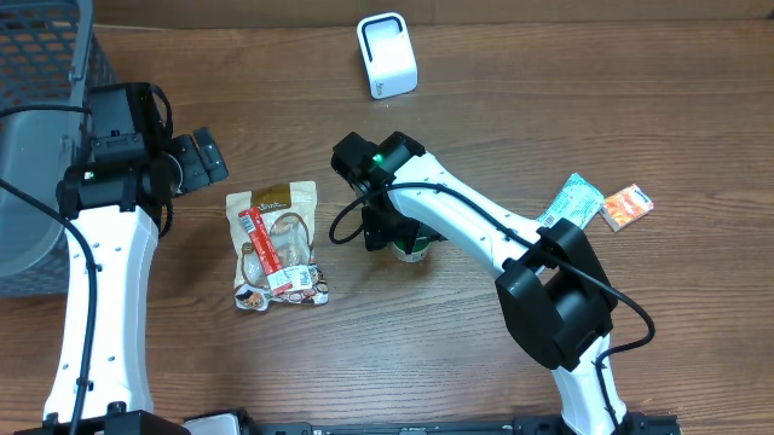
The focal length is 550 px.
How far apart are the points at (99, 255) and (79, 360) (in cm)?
8.6
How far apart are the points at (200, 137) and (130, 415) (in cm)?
39.3
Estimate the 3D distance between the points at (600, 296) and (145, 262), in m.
0.418
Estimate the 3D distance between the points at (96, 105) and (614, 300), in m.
0.532
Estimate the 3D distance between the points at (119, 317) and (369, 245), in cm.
43.0
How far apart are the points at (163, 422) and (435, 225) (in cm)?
31.5
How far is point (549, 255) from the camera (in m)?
0.531
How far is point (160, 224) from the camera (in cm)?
52.3
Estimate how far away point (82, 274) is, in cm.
44.3
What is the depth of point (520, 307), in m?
0.482
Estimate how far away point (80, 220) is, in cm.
46.8
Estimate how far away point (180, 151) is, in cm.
66.6
